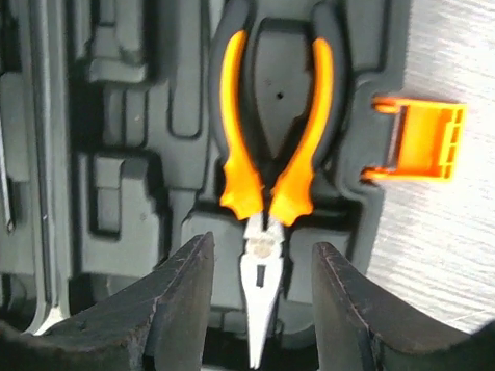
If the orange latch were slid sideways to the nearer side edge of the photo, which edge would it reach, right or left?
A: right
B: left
A: right
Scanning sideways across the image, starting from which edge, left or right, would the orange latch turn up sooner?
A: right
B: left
A: right
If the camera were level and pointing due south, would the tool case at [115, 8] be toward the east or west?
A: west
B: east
B: east
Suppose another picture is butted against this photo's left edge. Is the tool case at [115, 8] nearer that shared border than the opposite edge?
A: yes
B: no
A: yes
